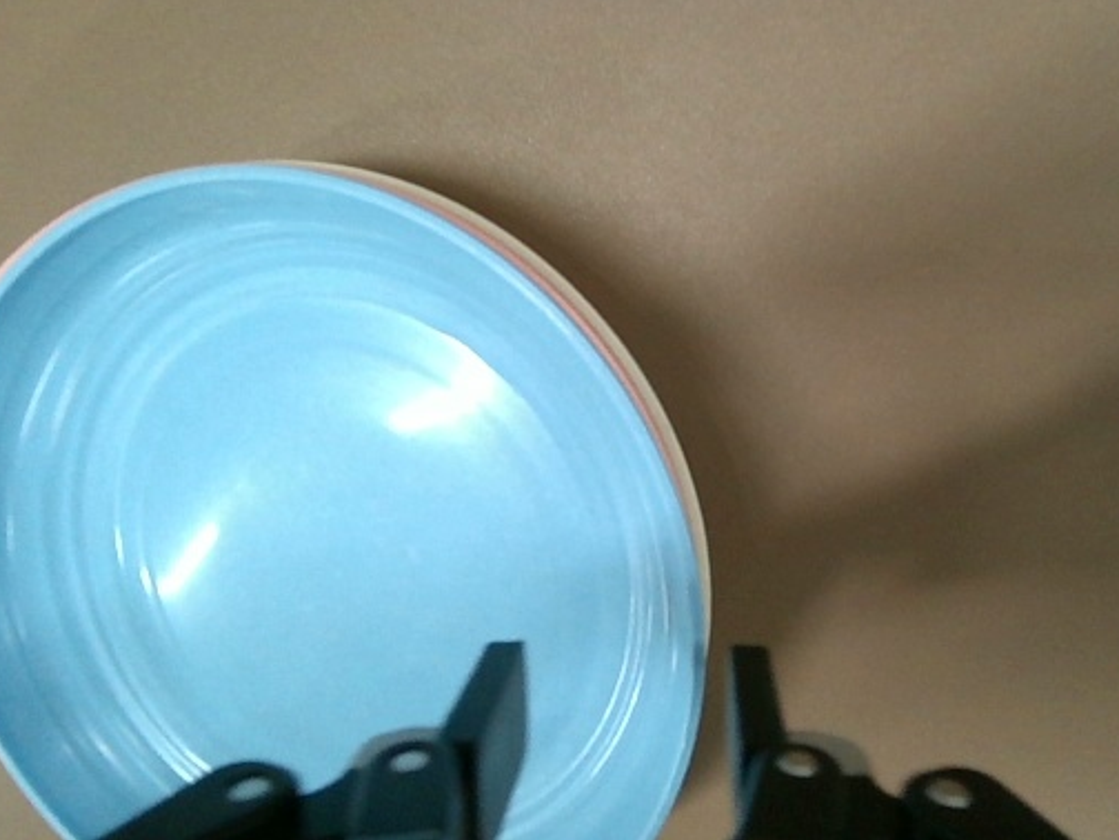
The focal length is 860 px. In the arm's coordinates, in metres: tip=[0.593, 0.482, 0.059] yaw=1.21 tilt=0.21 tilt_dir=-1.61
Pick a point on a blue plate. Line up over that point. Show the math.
Blue plate: pixel (309, 445)
Spot straight below the gripper: (667, 619)
Offset right in the picture ≈ -0.095 m
Offset up in the picture ≈ 0.034 m
Picture right, in the arm's axes = (cos(yaw), sin(yaw)) = (cos(1.21), sin(1.21)) = (0.353, 0.936)
Picture up, in the arm's axes = (-sin(yaw), cos(yaw)) = (-0.936, 0.353)
Move = offset right × picture right + offset up × picture up = -0.095 × (0.353, 0.936) + 0.034 × (-0.936, 0.353) = (-0.065, -0.077) m
Goal = tip + move = (0.593, 0.482) + (-0.065, -0.077) = (0.528, 0.405) m
Distance to move = √((-0.065)² + (-0.077)²) = 0.101 m
Lined up before the move (within 0.02 m)? 0.101 ≥ 0.02, so no
